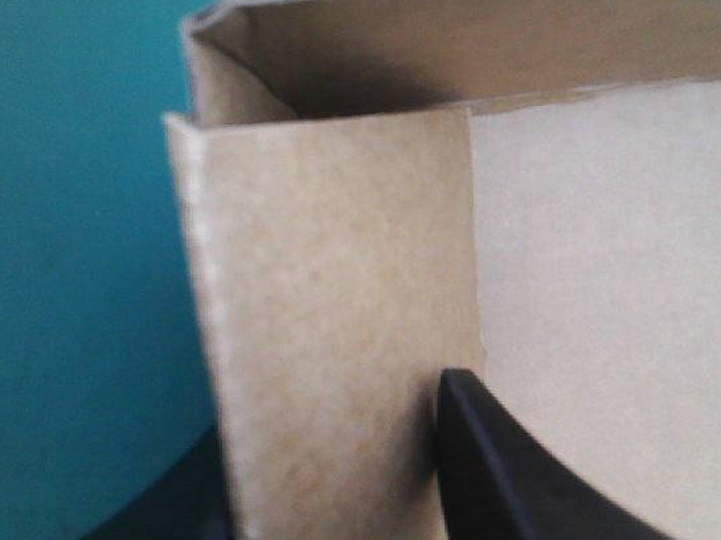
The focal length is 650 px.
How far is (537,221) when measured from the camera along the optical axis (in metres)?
0.185

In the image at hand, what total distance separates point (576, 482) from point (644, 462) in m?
0.129

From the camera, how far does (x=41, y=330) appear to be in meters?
0.200

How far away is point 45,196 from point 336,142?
139 millimetres

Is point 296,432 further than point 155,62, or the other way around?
point 155,62

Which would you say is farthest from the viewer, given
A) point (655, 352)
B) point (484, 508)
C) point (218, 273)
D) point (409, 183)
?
point (655, 352)

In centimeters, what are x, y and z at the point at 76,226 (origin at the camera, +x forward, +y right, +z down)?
(19.6, -8.5, -1.3)

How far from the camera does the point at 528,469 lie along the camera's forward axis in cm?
8.4

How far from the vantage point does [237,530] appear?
0.246 ft

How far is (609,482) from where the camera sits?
0.195 metres

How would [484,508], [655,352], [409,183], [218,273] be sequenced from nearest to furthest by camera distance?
[218,273] → [484,508] → [409,183] → [655,352]

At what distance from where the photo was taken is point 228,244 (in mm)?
67

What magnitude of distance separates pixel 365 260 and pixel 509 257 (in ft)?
0.318

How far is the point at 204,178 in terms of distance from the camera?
0.063 metres

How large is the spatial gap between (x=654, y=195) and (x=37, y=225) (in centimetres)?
17.9

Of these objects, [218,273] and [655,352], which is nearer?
[218,273]

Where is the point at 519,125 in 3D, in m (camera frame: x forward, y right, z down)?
(0.180, 0.044, -0.040)

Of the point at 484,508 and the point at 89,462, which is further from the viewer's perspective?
the point at 89,462

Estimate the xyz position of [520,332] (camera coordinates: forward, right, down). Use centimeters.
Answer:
(19.0, 4.6, 1.8)

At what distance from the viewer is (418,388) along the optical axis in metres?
0.122

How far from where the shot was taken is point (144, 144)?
192 millimetres

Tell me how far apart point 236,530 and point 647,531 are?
45 millimetres

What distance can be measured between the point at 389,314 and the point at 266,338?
38 millimetres
